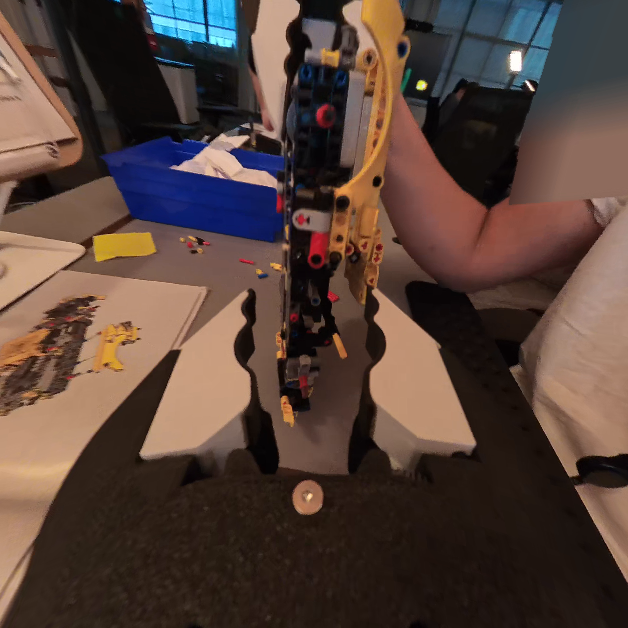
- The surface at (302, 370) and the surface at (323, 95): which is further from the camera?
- the surface at (302, 370)
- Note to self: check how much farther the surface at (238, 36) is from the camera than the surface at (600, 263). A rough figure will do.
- ~4.59 m
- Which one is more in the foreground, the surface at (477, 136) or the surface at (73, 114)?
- the surface at (477, 136)
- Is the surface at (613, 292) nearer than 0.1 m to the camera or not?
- no
